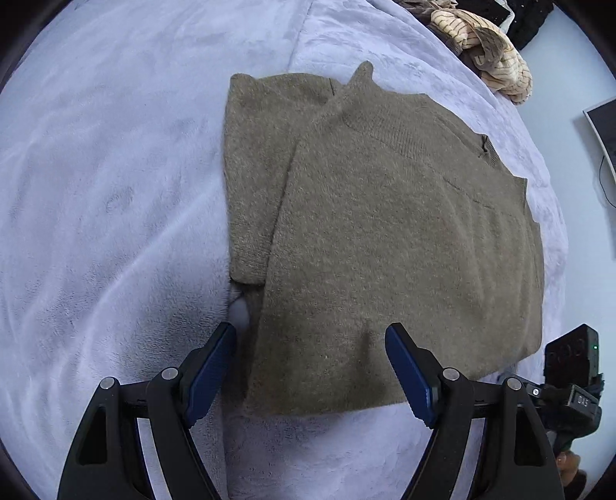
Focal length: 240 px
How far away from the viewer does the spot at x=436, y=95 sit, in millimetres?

It's roughly 225 millimetres from the lens.

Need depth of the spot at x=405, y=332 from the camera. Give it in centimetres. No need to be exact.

Estimated at 10 centimetres.

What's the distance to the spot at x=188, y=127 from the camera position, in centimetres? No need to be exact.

I'd say 14 centimetres.

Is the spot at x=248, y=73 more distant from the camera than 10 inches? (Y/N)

N

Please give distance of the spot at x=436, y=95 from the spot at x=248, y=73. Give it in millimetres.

Best guess: 239 millimetres.

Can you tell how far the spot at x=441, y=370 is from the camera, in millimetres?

I'd say 73 millimetres.

